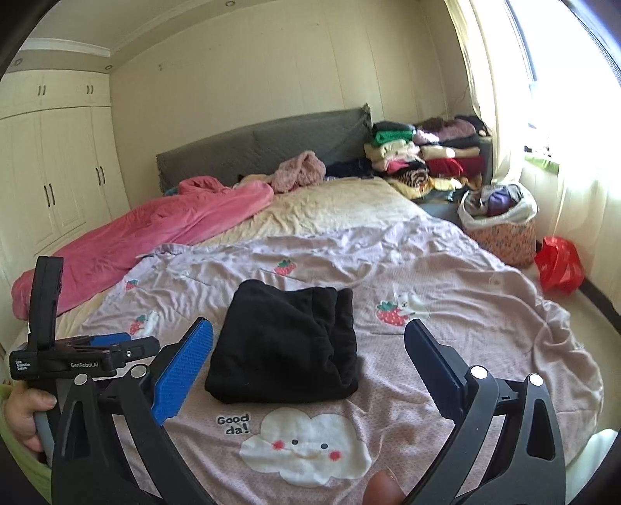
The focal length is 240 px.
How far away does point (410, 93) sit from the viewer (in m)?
1.880

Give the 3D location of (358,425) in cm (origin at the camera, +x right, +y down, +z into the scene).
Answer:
(5.6, 19.3, 21.5)

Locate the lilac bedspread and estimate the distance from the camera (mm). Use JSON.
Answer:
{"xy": [446, 272], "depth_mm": 446}

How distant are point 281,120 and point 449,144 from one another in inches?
59.34

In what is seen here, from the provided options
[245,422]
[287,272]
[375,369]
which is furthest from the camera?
[287,272]

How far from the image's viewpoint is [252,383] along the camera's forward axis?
0.835ft

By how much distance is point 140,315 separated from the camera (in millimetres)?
476

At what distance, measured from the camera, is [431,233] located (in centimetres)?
61.2

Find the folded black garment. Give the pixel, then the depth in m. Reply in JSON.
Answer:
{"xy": [283, 346], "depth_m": 0.288}

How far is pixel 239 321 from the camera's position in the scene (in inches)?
13.42

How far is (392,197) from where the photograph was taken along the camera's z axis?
1.085m

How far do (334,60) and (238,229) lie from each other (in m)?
2.059

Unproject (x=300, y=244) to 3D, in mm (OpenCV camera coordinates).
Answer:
(-25, -32, 701)

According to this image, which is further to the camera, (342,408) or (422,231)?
(422,231)

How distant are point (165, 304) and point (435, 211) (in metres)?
1.623

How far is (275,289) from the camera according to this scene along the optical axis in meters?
0.450

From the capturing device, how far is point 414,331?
0.318ft

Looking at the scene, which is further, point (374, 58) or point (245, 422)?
point (374, 58)

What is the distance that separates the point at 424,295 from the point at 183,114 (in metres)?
2.708
